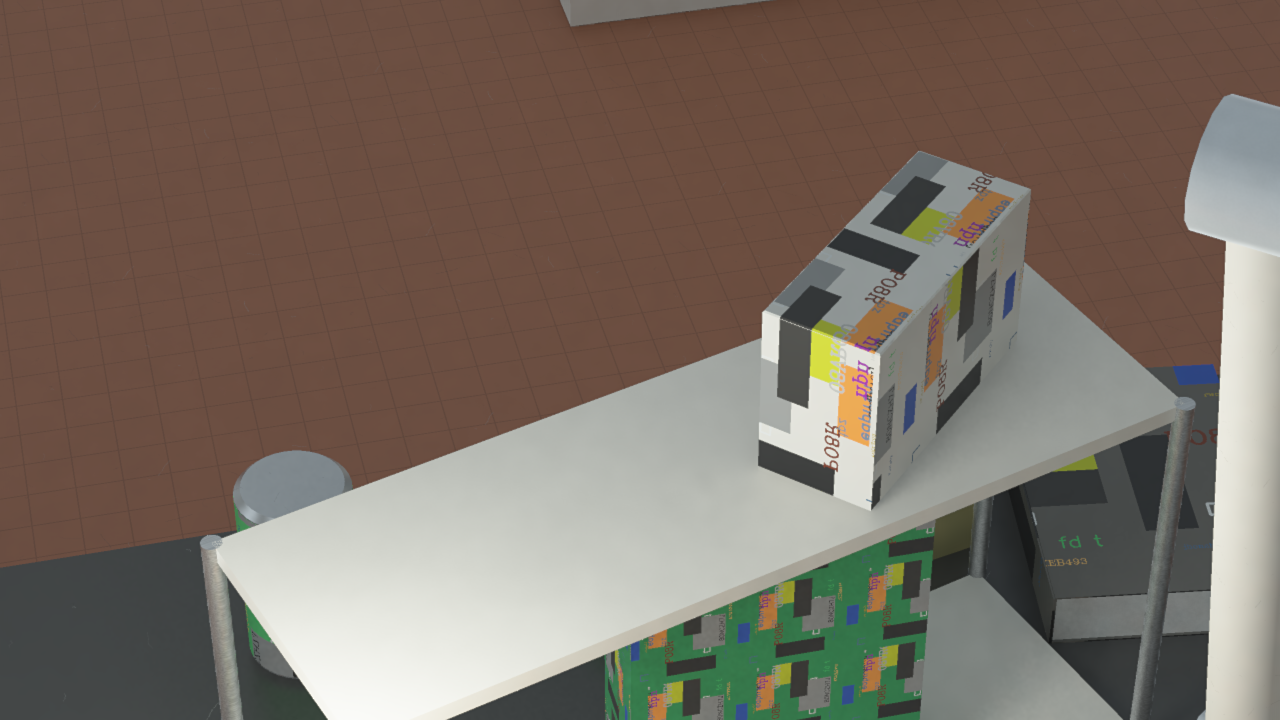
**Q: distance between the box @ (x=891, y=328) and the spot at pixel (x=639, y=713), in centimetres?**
Around 27 centimetres

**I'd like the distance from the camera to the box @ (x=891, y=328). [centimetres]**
Around 146 centimetres

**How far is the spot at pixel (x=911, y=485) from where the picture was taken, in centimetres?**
Around 152 centimetres

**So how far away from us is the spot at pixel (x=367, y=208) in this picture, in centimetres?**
Around 334 centimetres

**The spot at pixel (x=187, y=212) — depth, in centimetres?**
Around 333 centimetres

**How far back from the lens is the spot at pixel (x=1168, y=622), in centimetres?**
Around 179 centimetres

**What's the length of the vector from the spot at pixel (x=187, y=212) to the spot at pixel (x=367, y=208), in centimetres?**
Around 19 centimetres

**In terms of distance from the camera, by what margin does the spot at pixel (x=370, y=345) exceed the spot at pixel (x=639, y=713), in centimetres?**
Around 155 centimetres

